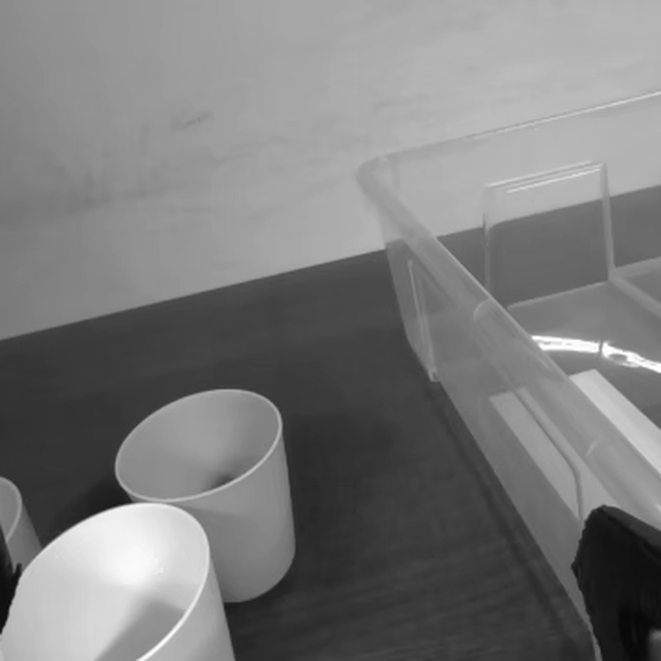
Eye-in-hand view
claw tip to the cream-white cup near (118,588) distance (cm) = 19.1
